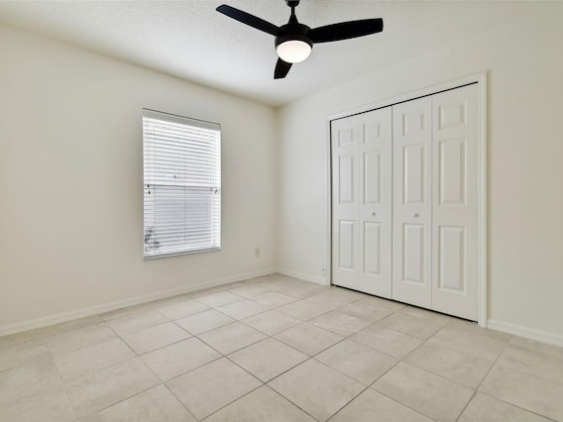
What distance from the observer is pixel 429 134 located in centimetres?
302

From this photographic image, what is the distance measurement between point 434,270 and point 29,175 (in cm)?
391

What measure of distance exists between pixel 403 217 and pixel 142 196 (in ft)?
9.50

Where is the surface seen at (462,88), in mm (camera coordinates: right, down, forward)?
(1706, -1154, 2794)

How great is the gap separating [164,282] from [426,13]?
3715 mm

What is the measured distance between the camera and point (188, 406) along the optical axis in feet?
5.53

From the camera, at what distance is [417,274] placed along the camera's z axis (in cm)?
315

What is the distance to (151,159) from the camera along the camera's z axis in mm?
3432

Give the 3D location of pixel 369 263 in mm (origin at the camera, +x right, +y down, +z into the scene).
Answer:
(1061, 640, 3598)

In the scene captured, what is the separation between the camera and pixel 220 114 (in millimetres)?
4065

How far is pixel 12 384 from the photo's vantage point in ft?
6.23

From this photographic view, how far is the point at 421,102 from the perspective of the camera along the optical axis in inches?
121

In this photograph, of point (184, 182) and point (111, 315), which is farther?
point (184, 182)

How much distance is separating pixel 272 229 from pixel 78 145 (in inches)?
106

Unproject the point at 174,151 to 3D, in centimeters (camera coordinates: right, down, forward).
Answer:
(-128, -72, 364)

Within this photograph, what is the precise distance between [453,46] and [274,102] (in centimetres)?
241

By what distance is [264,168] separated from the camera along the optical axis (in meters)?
4.59

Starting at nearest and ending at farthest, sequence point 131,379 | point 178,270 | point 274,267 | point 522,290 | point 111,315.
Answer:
point 131,379 < point 522,290 < point 111,315 < point 178,270 < point 274,267

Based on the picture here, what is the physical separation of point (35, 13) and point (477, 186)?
13.2 feet

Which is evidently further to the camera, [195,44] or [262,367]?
[195,44]

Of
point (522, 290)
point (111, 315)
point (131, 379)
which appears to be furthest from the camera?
point (111, 315)

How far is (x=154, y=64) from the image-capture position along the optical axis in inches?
129

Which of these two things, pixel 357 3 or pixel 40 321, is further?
pixel 40 321
